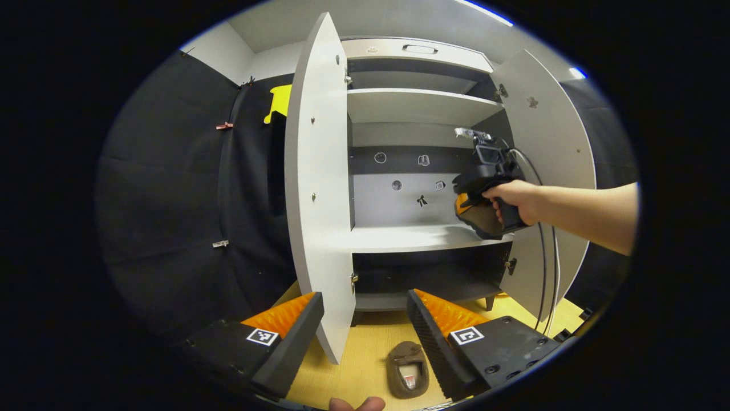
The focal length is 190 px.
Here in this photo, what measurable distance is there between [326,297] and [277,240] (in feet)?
2.580

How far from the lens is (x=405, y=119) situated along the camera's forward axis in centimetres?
59.6

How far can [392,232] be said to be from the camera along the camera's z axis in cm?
54.0

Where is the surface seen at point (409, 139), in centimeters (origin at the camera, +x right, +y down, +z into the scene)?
(17.3, -29.9, 64.5)

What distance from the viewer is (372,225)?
0.648 metres

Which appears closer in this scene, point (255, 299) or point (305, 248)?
point (305, 248)

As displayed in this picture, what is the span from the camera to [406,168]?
0.659 m

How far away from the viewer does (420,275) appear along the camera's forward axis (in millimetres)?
572

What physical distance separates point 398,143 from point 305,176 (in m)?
0.562

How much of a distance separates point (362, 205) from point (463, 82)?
707 mm

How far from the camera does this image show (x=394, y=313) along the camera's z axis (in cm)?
52.0

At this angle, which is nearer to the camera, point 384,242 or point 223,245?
point 384,242

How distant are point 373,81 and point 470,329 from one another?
30.86 inches

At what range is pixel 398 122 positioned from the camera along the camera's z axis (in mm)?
637

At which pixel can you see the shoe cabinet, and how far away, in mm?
(419, 106), 479 mm

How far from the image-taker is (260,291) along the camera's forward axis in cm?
83.4

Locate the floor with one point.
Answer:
(365, 354)

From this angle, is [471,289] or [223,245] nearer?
[471,289]

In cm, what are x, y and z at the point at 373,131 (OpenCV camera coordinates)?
(3.4, -33.7, 64.9)
